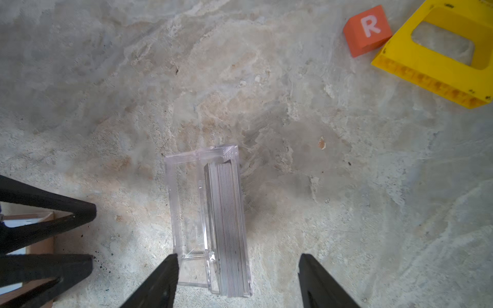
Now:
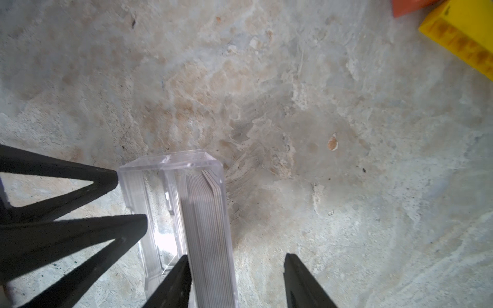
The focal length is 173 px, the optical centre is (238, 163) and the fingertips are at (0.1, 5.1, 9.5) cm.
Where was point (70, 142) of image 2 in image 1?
[123, 152]
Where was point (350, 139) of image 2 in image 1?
[334, 140]
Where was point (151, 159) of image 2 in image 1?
[183, 154]
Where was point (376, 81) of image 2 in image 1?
[347, 98]
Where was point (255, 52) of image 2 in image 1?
[259, 84]
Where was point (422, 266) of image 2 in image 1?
[417, 249]
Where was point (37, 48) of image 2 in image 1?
[111, 90]
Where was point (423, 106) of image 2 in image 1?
[386, 113]
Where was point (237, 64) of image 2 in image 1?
[246, 92]
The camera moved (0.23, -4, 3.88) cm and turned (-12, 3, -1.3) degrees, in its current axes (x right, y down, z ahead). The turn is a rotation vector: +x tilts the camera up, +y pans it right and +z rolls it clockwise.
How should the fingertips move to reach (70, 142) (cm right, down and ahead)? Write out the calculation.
Match in image 1: (123, 152)
Lens distortion: small
Without the rotation = (123, 152) rotated by (12, -3, 1.3) degrees = (105, 110)
Shift in x = 105 − 70 = 35 px
Pixels from centre = 105 − 238 = -133 px
Depth = (focal length × move right − pixels from centre × move ahead) / shift = (173 × 0.23 − (-133) × 3.88) / 35 = (39.79 − (-516.04)) / 35 = 555.83 / 35 = 15.9 cm
Right of the camera = (x − centre x) × depth / focal length = (70 − 238) × 15.9 / 173 = -15.4 cm
Down from the camera = (y − centre y) × depth / focal length = (142 − 163) × 15.9 / 173 = -1.9 cm
Offset = (right, down, depth) − fingertips = (-15.4, -1.9, 15.9) − (0.1, 5.1, 9.5) = (-15.5, -7.0, 6.4) cm
If I closed now, would that point be between the fingertips? no
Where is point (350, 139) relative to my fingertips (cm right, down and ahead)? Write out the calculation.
Match in image 1: (334, 140)
Lens distortion: small
Without the rotation = (334, 140) rotated by (12, -3, 1.3) degrees = (328, 105)
Shift in y = 105 − 139 = -34 px
Pixels from centre = 105 − 163 = -58 px
Depth = (focal length × move down − pixels from centre × move ahead) / shift = (173 × (-4) − (-58) × 3.88) / (-34) = (-692 − (-225.04)) / (-34) = -466.96 / (-34) = 13.7 cm
Right of the camera = (x − centre x) × depth / focal length = (350 − 238) × 13.7 / 173 = 8.9 cm
Down from the camera = (y − centre y) × depth / focal length = (139 − 163) × 13.7 / 173 = -1.9 cm
Offset = (right, down, depth) − fingertips = (8.9, -1.9, 13.7) − (0.1, 5.1, 9.5) = (8.8, -7.0, 4.2) cm
If I closed now, would that point be between the fingertips? no
